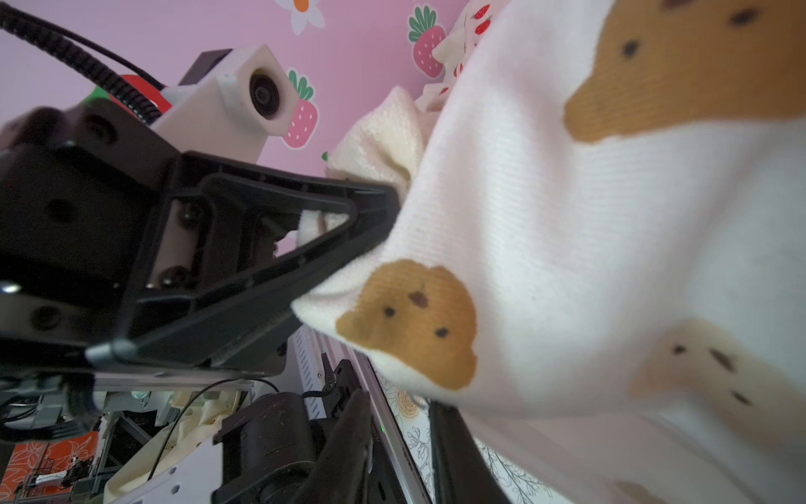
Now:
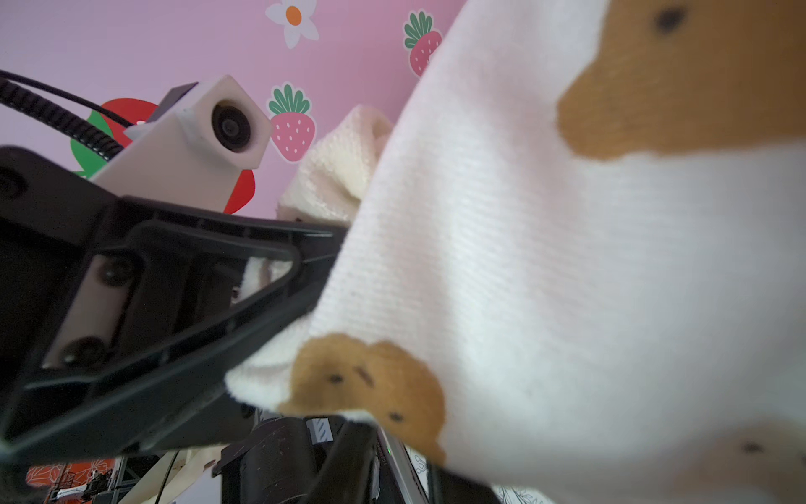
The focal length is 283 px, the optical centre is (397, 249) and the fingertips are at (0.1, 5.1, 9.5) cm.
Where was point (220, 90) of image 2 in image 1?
[258, 58]
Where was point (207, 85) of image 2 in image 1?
[245, 53]
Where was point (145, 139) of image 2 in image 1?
[189, 100]
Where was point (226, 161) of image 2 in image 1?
[259, 127]
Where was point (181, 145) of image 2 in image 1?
[219, 109]
